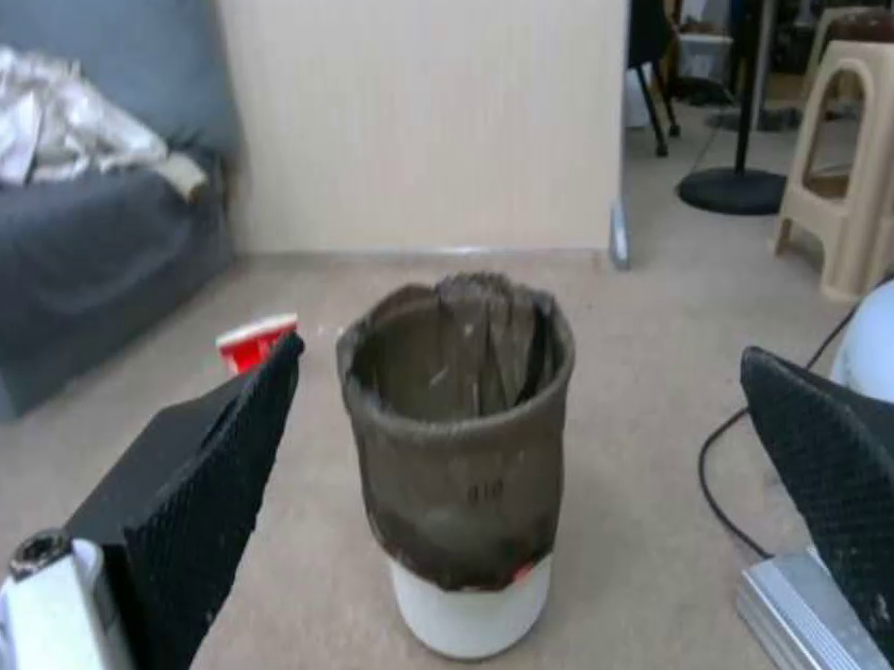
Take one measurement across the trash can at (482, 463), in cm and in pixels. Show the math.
Actual span ≈ 20.4 cm
Endpoints: (362, 487), (561, 448)
Apparent span = √((561 − 362)² + (487 − 448)²) = 203 px
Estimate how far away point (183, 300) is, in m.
1.36
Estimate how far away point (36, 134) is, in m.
1.17
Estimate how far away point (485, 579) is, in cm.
50.4
